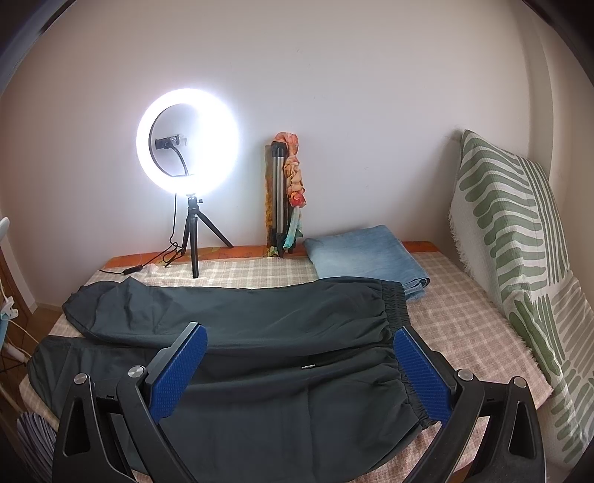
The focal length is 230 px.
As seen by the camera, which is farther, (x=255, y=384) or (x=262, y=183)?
(x=262, y=183)

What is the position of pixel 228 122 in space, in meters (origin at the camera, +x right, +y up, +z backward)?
(-0.137, 0.257, -0.369)

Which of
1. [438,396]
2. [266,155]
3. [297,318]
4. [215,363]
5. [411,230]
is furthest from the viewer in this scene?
[411,230]

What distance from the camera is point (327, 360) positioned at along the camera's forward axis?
30.0 cm

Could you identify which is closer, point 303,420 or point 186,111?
point 303,420

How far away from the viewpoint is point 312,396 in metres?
0.260

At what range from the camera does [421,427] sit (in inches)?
7.69

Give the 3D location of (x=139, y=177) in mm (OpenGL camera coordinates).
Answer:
(-443, 218, -493)

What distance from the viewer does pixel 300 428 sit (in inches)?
8.72

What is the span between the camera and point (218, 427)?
0.216 meters

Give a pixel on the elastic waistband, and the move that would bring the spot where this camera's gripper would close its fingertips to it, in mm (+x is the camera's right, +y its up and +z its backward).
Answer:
(399,308), offset (182, -60, -255)

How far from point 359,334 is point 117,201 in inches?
28.81

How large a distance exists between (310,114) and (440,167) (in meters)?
0.403

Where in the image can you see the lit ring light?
(188, 143)

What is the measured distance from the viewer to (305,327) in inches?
13.98

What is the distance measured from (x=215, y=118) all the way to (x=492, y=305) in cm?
73.9

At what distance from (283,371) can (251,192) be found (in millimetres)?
424

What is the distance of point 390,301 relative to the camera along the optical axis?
0.392 meters

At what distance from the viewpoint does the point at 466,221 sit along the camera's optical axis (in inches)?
20.58

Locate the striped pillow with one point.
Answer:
(520, 230)
